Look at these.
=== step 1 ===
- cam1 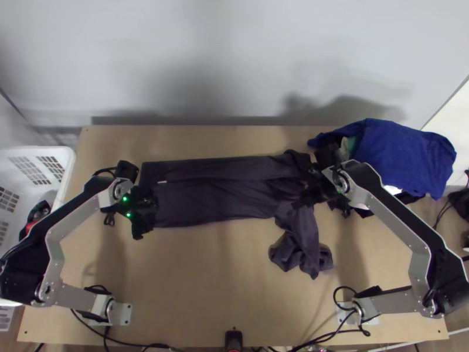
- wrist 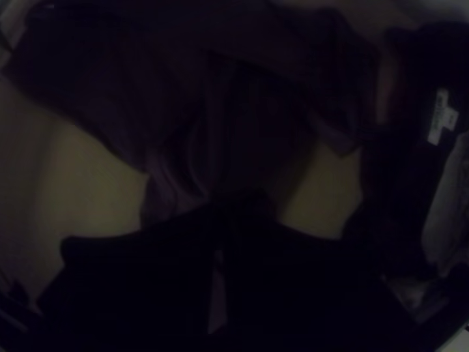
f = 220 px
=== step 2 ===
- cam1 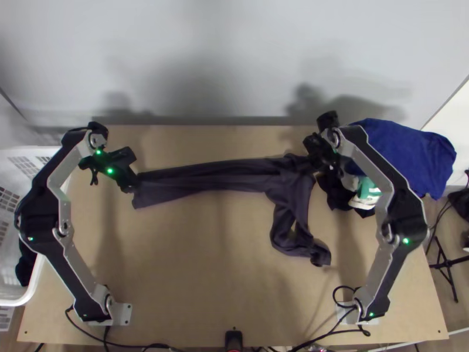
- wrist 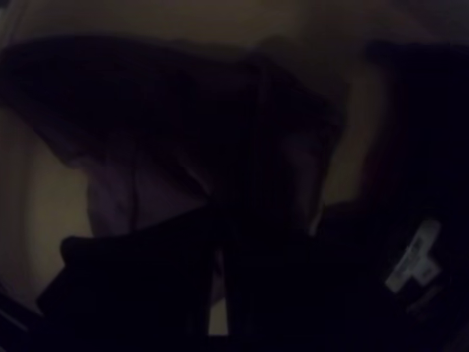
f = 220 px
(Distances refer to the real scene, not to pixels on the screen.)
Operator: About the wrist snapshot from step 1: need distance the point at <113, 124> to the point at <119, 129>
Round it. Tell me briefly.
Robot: About 1 cm, straight-line.
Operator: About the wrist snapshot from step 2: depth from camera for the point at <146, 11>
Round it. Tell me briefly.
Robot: Approximately 18 cm.
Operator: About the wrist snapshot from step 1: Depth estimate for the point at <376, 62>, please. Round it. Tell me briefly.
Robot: Somewhere near 20 cm.
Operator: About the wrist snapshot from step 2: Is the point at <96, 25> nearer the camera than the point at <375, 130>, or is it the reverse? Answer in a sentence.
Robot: It's the point at <375, 130>.
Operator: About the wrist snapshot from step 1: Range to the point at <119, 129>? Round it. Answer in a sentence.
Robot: I'd say 21 cm.
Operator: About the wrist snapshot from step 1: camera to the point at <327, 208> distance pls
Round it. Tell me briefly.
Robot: 20 cm, roughly.
